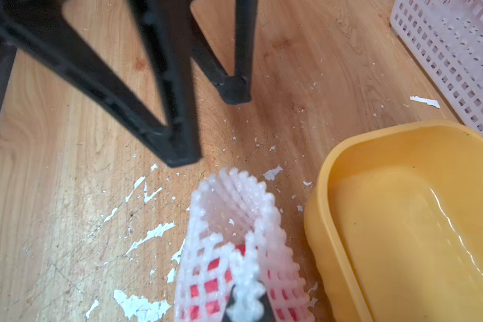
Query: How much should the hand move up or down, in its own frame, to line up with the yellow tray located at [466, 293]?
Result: Down 3.9 inches
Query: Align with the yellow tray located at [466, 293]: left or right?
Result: Right
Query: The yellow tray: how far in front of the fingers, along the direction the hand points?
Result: 2.9 inches
